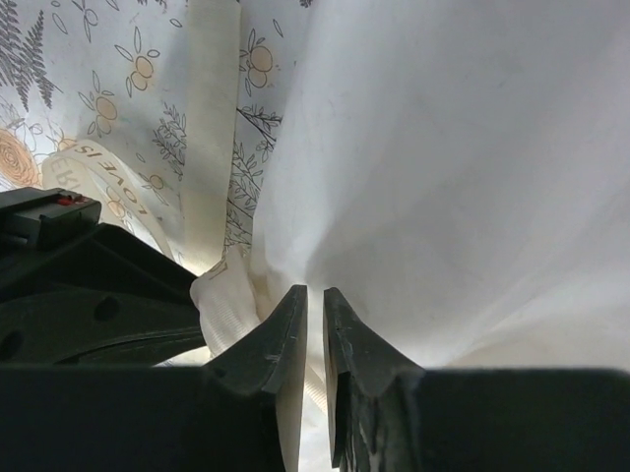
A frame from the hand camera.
Measure how far the surface at (371, 106) and the surface at (527, 169) are from each other. I need it in meters.
0.056

Q: distance between the surface at (501, 334) and the surface at (400, 126) in meters?
0.088

Report the depth value at the surface at (501, 174). I need it in meters.
0.143

distance camera the surface at (136, 278)
I need it in meters.
0.172

How much is the distance from the surface at (411, 95) to the surface at (501, 174) in meters?
0.040

Looking at this photo, what's the depth of the surface at (501, 334) in meters?
0.162

the surface at (400, 126) further than 0.3 m from cam
Write 1 for yes and 0 for no.
0

